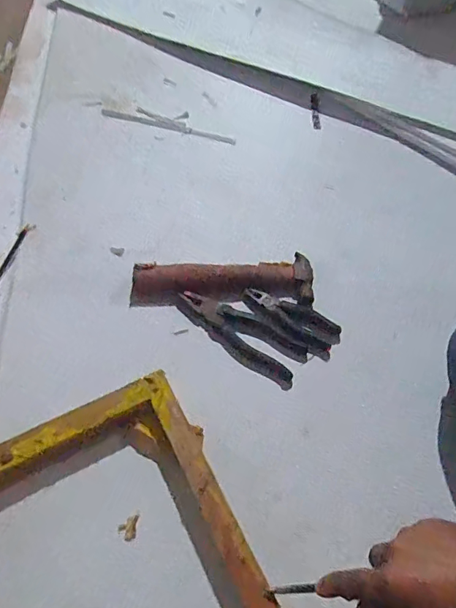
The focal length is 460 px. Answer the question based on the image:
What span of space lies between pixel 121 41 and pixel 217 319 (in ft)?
2.308

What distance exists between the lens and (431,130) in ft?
2.727

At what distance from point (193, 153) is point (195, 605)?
2.224 feet

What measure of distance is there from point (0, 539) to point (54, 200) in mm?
502

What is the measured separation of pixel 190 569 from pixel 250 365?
0.834ft

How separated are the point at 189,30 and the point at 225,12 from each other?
0.305ft

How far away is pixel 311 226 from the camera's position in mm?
930

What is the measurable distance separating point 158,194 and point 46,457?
0.457m

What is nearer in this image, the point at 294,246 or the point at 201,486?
the point at 201,486

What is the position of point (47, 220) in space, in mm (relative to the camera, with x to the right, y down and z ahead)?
(-292, -135, 745)

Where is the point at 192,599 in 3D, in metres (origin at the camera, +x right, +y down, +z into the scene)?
(-0.041, 0.345, 0.544)

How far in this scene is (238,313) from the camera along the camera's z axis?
64.3 cm

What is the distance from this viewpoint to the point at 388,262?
895 millimetres

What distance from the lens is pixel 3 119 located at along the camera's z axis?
870 millimetres

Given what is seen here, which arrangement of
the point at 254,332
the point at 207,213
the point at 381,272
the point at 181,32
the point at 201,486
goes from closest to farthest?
1. the point at 201,486
2. the point at 254,332
3. the point at 207,213
4. the point at 381,272
5. the point at 181,32

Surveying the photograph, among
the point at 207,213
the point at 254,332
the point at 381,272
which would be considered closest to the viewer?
the point at 254,332

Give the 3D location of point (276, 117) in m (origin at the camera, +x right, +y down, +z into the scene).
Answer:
(0.092, -0.350, 0.849)

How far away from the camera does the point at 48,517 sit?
0.533 m

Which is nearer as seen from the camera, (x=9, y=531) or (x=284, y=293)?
(x=9, y=531)

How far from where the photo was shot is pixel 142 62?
93.8cm

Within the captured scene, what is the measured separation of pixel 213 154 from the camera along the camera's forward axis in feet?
2.721

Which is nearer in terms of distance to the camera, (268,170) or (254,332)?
(254,332)

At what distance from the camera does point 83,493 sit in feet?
1.810
